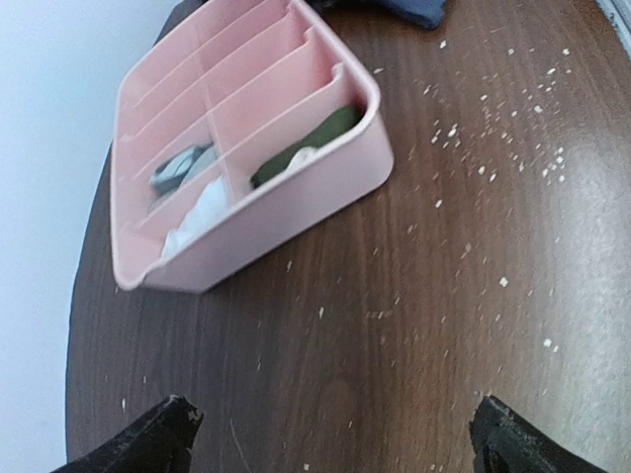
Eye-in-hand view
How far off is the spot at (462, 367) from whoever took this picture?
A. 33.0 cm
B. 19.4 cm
B
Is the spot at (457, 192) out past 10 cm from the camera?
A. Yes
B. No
A
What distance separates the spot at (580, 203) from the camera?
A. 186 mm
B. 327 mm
A
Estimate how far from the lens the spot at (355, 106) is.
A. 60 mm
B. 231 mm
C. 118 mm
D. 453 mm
B
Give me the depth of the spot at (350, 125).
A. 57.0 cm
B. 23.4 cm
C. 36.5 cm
B
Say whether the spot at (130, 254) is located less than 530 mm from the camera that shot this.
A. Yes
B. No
A
